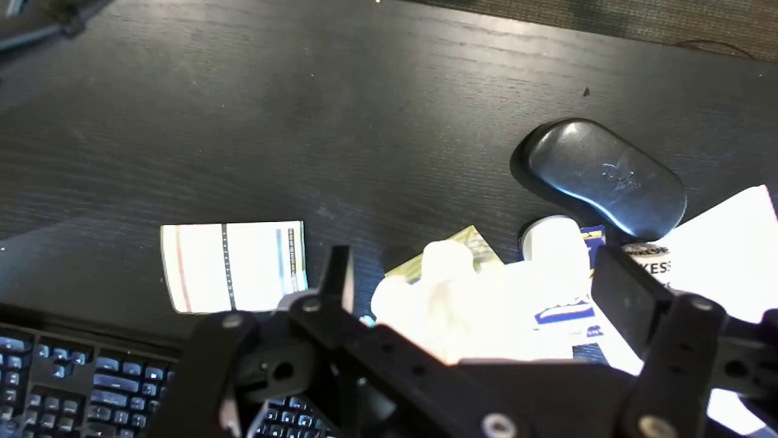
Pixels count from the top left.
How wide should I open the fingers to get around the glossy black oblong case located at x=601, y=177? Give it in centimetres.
6.6 centimetres
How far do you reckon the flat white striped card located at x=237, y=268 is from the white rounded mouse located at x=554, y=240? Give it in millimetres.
334 millimetres
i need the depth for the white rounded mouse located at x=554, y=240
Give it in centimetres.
45.7 centimetres
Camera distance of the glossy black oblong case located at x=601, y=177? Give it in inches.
16.7 inches
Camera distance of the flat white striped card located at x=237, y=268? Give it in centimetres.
47.9 centimetres
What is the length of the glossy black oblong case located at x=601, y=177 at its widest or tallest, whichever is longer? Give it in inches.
6.6 inches
